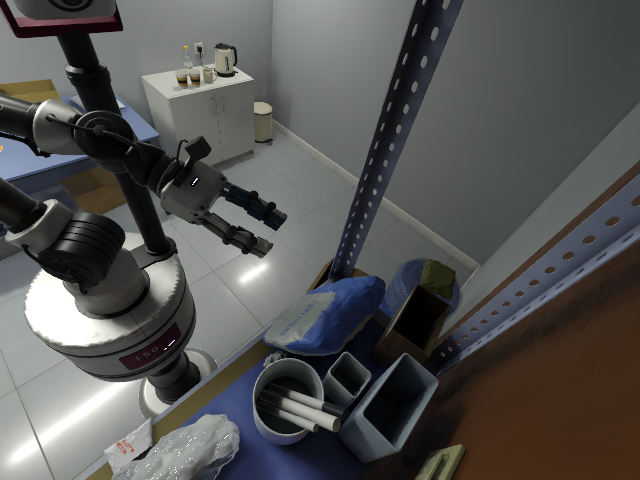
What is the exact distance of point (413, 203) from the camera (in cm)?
281.0

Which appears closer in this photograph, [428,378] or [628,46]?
[428,378]

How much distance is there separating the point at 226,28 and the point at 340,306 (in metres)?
3.02

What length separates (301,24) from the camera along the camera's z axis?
107.53 inches

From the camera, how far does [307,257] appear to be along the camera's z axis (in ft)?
8.23

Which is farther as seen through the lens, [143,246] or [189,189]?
[143,246]

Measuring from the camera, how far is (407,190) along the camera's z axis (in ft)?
9.14

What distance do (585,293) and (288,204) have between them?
2610mm

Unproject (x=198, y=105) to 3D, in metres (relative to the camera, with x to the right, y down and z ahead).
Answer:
(-0.999, -1.106, 2.478)

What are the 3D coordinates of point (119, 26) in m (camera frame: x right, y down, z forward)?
(-0.311, -0.331, 0.467)

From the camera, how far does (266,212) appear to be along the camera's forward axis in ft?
1.68

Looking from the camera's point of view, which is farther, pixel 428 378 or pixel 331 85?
pixel 331 85

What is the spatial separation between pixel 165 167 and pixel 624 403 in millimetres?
537

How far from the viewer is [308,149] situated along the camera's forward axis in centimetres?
345.6

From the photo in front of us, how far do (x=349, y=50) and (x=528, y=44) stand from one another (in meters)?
1.32

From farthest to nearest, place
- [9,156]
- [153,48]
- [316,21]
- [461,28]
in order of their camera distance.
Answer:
[316,21], [153,48], [461,28], [9,156]

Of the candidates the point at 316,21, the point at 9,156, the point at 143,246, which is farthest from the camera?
the point at 316,21

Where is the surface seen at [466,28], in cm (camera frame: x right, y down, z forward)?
(92.0, -132.8, 189.1)

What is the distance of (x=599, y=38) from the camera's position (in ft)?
5.01

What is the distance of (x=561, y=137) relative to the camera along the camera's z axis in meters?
1.82

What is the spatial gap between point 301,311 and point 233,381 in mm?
172

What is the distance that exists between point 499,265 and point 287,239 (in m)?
1.61

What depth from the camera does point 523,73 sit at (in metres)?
1.80
